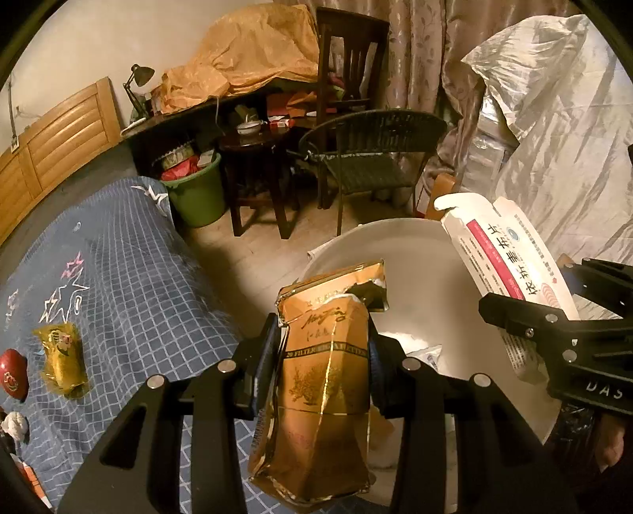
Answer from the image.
Depth check: which is nearer the camera, the spot at pixel 131,156 or the spot at pixel 346,342?
=> the spot at pixel 346,342
From where the camera is, is the spot at pixel 427,68 the more distant one compared to the spot at pixel 231,183?
=> no
distance from camera to the spot at pixel 208,217?
=> 105.7 centimeters
Could you check if the spot at pixel 351,436 is closer to the camera than 15 centimeters?
=> yes
How far into the scene is the spot at pixel 188,296, counting from the camera?
=> 20.3 centimeters
Judging from the image, how far is the spot at pixel 351,436 from the spot at pixel 231,183?
=> 105.1 centimeters
